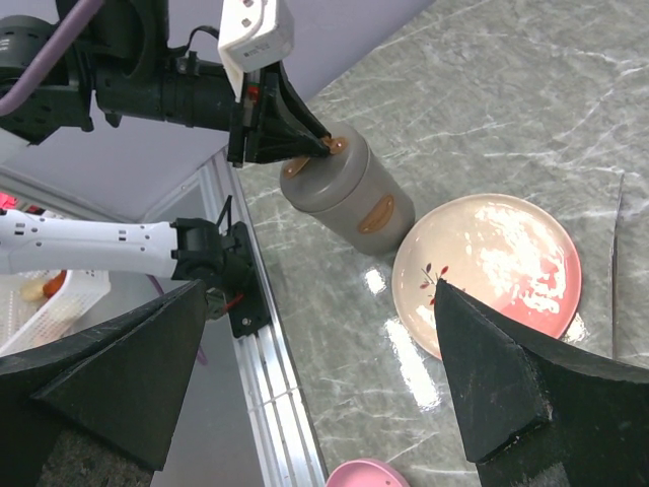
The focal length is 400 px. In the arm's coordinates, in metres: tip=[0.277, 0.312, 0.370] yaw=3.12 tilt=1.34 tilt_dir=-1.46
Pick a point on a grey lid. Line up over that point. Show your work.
Grey lid: at (326, 182)
Going straight down, the gripper lands at: (490, 378)
Error right in the image ≈ -0.110 m
Error up in the image ≈ 0.188 m
Image right, in the arm's axes = (cos(yaw), sin(yaw)) = (cos(3.12), sin(3.12)) = (-1.000, 0.022)
Image up, in the arm's axes = (-sin(yaw), cos(yaw)) = (-0.022, -1.000)
Move = error right × image right + error up × image up = -0.110 × (-1.000, 0.022) + 0.188 × (-0.022, -1.000) = (0.106, -0.190) m
Goal = tip + move = (0.277, 0.312) + (0.106, -0.190) = (0.383, 0.122) m
Length of the move = √(0.106² + (-0.190)²) = 0.218 m
Lined up before moving (within 0.02 m)? 0.218 ≥ 0.02, so no
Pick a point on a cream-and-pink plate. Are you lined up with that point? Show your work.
Cream-and-pink plate: at (494, 246)
Going straight down, the gripper lands at: (490, 378)
Error right in the image ≈ 0.028 m
Error up in the image ≈ 0.147 m
Image right, in the arm's axes = (cos(yaw), sin(yaw)) = (cos(3.12), sin(3.12)) = (-1.000, 0.022)
Image up, in the arm's axes = (-sin(yaw), cos(yaw)) = (-0.022, -1.000)
Move = error right × image right + error up × image up = 0.028 × (-1.000, 0.022) + 0.147 × (-0.022, -1.000) = (-0.031, -0.146) m
Goal = tip + move = (0.277, 0.312) + (-0.031, -0.146) = (0.246, 0.166) m
Length of the move = √((-0.031)² + (-0.146)²) = 0.149 m
Lined up (within 0.02 m)? 0.149 ≥ 0.02, so no
